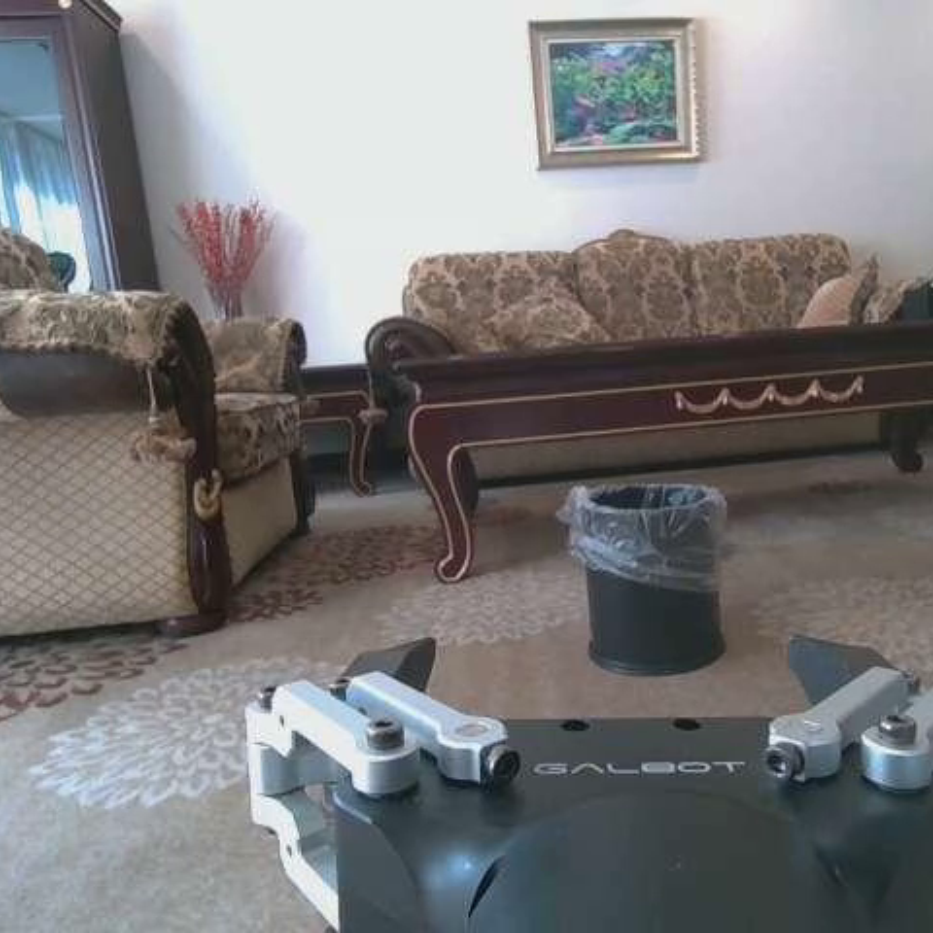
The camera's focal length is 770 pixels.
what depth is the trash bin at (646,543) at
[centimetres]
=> 113.8 cm
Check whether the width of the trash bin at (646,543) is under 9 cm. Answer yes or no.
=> No
